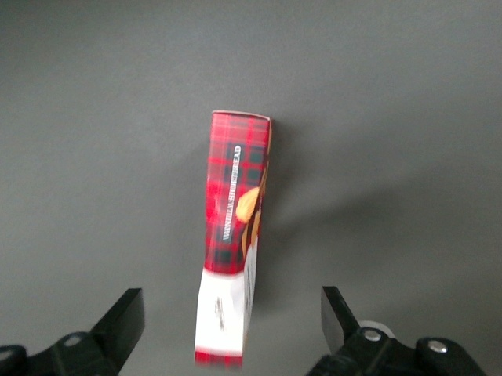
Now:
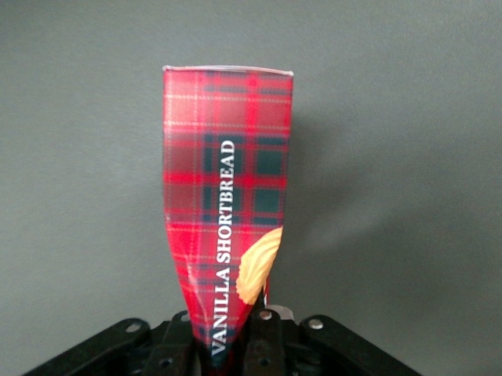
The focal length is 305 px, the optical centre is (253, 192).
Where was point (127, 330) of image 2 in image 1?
on the gripper
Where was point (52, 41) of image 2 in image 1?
[108, 57]
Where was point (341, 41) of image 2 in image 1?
[306, 67]
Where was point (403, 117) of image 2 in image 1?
[345, 120]
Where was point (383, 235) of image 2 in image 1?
[329, 198]
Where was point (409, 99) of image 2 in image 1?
[350, 109]
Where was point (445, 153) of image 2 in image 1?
[372, 146]
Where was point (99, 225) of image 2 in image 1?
[138, 185]
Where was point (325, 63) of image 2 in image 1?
[295, 82]
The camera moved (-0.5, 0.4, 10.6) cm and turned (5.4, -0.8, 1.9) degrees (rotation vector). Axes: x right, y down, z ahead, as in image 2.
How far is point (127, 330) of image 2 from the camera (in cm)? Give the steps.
Same point in image 1: it moves with the camera, so can't triangulate
Estimated depth ≈ 10.6 cm
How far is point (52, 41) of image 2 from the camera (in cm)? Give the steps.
Same point in image 1: (108, 57)
Lens distortion: small
Corrected for the turn = (108, 57) rotated by (-5.4, 0.8, -1.9) degrees = (114, 95)
Shift in x = 114 - 52 = 62 px
Pixels from centre = 114 - 253 = -139 px
Depth = (focal length · move right - pixels from centre · move ahead) / shift = (305 · (-0.5) - (-139) · 10.6) / 62 = (-152.5 - (-1473.4)) / 62 = 1320.9 / 62 = 21.3 cm
